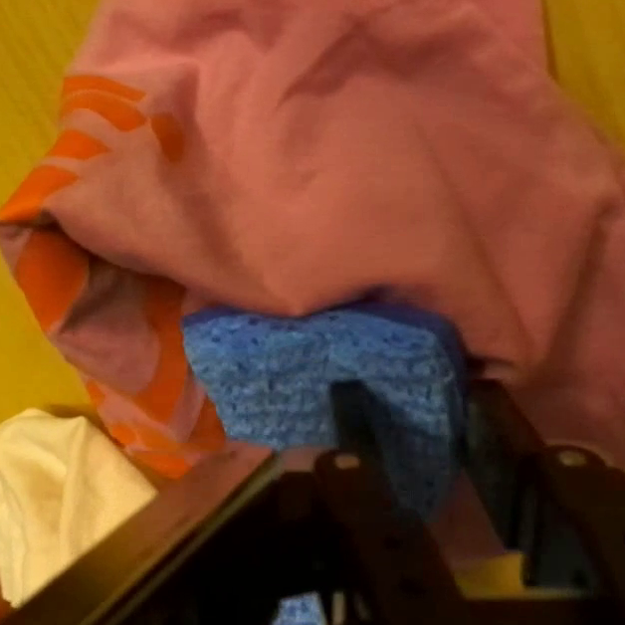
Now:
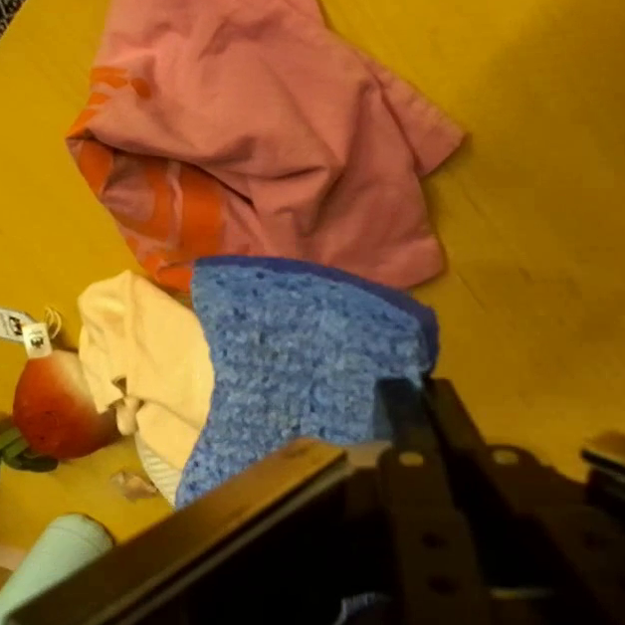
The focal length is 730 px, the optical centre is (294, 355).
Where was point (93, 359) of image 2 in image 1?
[4, 522]
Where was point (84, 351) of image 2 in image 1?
out of view
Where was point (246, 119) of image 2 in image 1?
[372, 243]
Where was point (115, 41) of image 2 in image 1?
[121, 29]
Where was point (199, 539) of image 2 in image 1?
on the gripper
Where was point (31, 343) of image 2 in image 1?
out of view
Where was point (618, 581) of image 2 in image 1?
on the gripper
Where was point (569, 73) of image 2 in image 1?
out of view
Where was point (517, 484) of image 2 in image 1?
on the gripper
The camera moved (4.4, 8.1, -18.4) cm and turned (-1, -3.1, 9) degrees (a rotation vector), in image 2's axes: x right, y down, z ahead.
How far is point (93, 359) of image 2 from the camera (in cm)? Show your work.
In image 1: (4, 522)
Lens distortion: small
With the camera's turn undone = (4, 522) rotated by (1, 3.1, -9) degrees = (78, 545)
Shift in y = 545 - 359 = 186 px
Pixels from centre = 545 - 355 = 190 px
Depth = (focal length * move down - pixels from centre * move ahead) / shift = (730 * 8.1 - 190 * (-18.4)) / 186 = (5913 - (-3496)) / 186 = 9409 / 186 = 50.6 cm
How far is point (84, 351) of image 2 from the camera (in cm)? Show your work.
In image 1: out of view, so can't triangulate
Estimated depth ~ 52.7 cm
